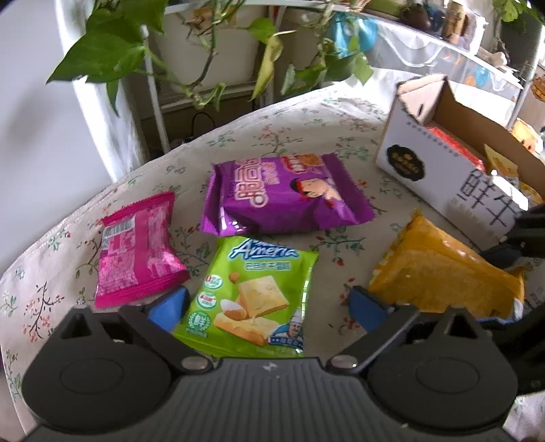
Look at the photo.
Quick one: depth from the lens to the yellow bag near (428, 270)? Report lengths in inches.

It's roughly 4.8 in from the lens.

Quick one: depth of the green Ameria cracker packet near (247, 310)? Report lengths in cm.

About 13.1 cm from the camera.

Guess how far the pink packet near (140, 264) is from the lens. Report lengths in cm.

It's roughly 14.8 cm from the lens.

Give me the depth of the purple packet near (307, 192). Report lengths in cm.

Roughly 16.1 cm.

